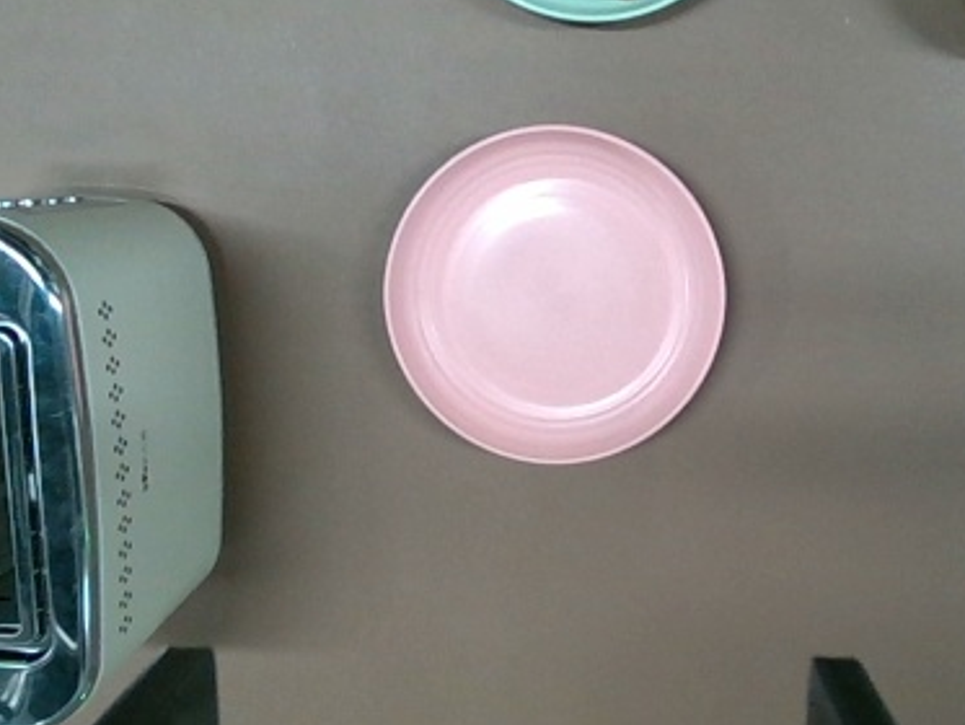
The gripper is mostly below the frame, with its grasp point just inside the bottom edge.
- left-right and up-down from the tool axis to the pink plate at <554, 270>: left by 0.4 cm, up by 6.0 cm
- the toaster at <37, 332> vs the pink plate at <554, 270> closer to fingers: toaster
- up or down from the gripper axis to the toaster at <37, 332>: up
